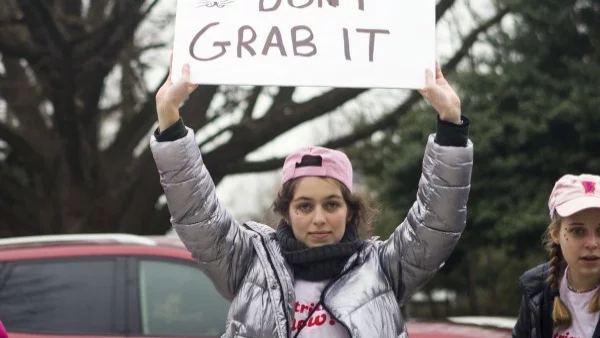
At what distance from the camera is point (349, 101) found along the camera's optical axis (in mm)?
13117

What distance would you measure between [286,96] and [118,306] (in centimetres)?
892

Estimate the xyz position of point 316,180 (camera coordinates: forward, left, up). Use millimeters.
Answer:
(3127, -51, -35)

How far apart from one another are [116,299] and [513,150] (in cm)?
738

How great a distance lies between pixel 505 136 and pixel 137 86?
653cm

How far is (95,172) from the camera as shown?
13.7 metres

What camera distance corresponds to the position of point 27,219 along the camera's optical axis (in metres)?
15.3

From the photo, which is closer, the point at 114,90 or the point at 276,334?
the point at 276,334

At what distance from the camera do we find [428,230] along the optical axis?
2.99 metres

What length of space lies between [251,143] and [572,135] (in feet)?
13.8

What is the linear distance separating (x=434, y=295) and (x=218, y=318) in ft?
56.6

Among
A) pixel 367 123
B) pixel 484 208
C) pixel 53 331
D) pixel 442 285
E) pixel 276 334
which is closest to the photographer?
pixel 276 334

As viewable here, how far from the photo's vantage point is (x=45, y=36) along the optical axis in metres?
11.7

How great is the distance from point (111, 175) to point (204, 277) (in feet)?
30.6

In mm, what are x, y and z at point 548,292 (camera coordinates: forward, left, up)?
(3244, -791, -393)

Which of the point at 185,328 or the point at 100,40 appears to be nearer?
the point at 185,328

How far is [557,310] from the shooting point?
3154mm

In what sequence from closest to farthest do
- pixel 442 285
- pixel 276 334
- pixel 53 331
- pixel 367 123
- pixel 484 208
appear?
pixel 276 334 → pixel 53 331 → pixel 484 208 → pixel 367 123 → pixel 442 285

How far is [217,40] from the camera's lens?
3223 mm

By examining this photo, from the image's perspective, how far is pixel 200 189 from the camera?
3.04m

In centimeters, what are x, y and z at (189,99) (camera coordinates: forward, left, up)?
(1150, 125, 78)

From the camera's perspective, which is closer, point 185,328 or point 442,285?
point 185,328

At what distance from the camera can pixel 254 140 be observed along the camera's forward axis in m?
13.4
